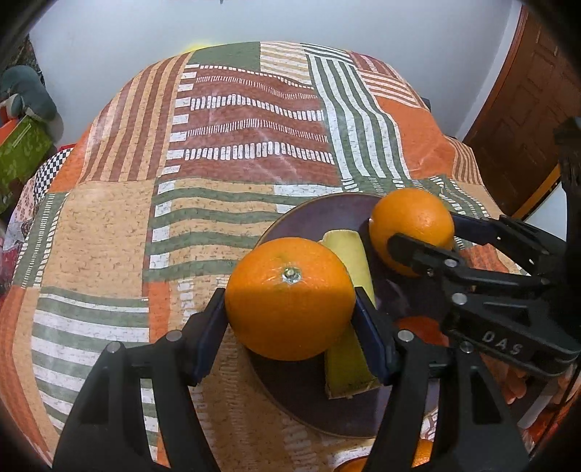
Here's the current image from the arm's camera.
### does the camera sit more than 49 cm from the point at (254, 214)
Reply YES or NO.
NO.

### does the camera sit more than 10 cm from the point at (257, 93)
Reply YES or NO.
YES.

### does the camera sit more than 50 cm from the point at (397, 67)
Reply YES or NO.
YES.

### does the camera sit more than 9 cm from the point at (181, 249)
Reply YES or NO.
YES.

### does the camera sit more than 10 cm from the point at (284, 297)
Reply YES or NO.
NO.

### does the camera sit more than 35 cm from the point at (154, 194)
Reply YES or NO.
NO.

